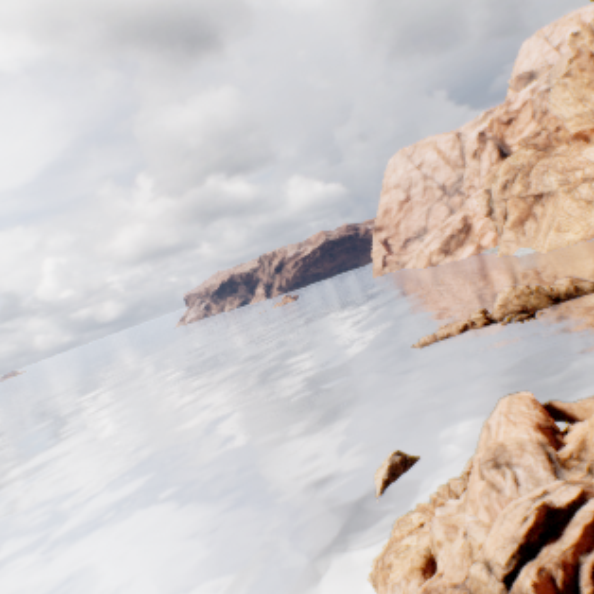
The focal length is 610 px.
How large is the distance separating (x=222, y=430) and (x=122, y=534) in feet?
55.8

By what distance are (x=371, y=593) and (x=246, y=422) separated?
1214 inches

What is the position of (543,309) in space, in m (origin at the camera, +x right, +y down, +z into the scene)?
(21.66, 1.16, 54.36)

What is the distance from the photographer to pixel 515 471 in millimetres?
15979

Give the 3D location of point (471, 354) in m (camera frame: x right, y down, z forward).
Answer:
(13.56, 4.58, 47.88)

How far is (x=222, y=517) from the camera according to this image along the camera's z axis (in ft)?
108

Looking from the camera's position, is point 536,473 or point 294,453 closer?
point 536,473

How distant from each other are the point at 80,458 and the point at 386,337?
34561 millimetres

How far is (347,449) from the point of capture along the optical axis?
120 ft

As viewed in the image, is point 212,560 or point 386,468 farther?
point 386,468

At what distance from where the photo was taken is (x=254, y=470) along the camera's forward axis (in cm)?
3874

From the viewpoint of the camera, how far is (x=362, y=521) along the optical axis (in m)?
26.9

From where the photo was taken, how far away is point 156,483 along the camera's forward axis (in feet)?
142

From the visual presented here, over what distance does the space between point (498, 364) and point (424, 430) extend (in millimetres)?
10679

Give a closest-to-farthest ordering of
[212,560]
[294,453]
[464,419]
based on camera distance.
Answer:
[212,560] < [464,419] < [294,453]

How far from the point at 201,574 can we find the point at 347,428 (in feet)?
51.8

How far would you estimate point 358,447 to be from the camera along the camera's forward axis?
3633 cm

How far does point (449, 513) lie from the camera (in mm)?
18030

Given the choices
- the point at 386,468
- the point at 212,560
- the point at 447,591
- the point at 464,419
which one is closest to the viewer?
the point at 447,591

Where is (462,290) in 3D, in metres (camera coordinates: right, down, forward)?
(21.54, -0.76, 80.43)

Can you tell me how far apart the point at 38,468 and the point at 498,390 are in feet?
161

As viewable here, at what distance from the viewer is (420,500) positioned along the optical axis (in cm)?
2699

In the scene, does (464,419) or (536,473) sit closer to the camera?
(536,473)
